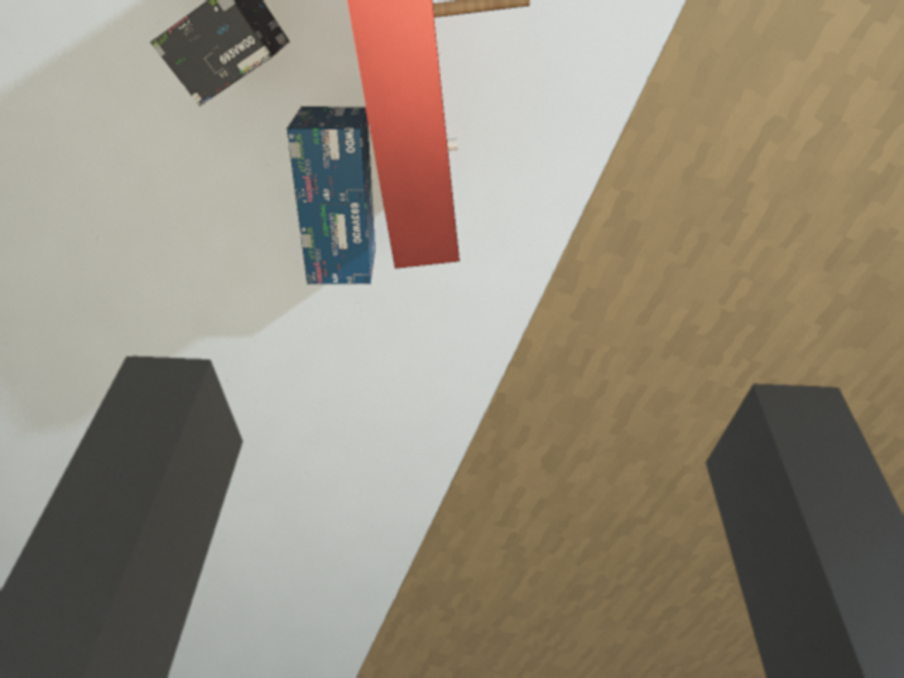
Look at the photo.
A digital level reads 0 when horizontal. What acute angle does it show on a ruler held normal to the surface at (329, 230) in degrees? 90
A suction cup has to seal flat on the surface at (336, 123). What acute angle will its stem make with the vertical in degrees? 88
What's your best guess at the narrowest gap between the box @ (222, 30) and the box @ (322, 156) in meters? 0.04
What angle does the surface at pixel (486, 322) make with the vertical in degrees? 90
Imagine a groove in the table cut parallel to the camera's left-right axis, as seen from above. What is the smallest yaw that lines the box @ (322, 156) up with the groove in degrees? 89
